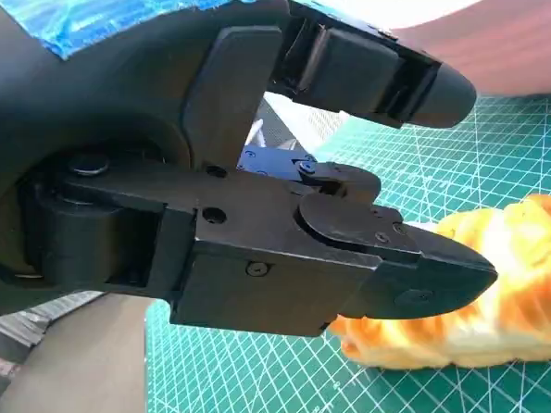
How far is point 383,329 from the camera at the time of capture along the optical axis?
14.2 centimetres

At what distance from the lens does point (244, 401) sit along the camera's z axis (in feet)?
0.674

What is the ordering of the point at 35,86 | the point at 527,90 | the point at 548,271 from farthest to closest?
the point at 527,90, the point at 548,271, the point at 35,86

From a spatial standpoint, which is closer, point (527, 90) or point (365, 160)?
point (527, 90)

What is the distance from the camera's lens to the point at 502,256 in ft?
0.387

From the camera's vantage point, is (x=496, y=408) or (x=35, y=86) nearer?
(x=35, y=86)

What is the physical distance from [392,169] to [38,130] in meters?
0.262

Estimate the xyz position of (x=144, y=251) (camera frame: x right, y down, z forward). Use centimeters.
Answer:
(-2.4, 0.8, 6.6)

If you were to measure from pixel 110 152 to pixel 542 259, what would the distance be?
124 millimetres

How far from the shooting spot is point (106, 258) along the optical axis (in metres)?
0.061

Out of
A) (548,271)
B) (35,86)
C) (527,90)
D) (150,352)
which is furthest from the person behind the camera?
(150,352)

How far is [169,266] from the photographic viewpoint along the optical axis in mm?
65

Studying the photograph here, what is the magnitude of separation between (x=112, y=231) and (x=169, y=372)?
0.254 meters

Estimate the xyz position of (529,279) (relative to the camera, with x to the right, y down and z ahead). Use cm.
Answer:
(7.9, 2.3, 11.1)

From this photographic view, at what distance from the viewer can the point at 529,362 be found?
129 mm

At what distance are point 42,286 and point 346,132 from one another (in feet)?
1.213

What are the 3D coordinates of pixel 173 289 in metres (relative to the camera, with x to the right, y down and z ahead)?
(-0.019, 0.015, 0.068)

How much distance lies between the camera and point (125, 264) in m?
0.065

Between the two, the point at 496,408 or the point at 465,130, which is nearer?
the point at 496,408

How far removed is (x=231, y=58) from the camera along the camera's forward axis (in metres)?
0.064

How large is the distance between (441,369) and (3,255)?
0.507 feet

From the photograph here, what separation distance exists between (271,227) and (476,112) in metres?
0.259

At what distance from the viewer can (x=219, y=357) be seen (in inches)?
9.81
